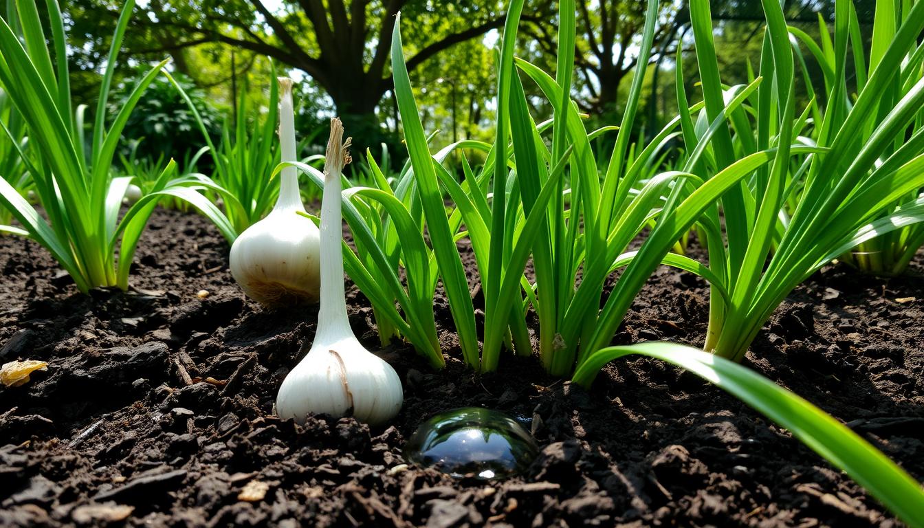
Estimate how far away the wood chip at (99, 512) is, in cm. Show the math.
Opposite edges: (71, 514), (133, 510)
True size: about 2.1 cm
Size in the image = sqrt((133 - 71)^2 + (514 - 510)^2) = 62 px
Focal length: about 580 px
Depth = focal length * true size / size in the image = 580 * 2.1 / 62 = 19.6 cm
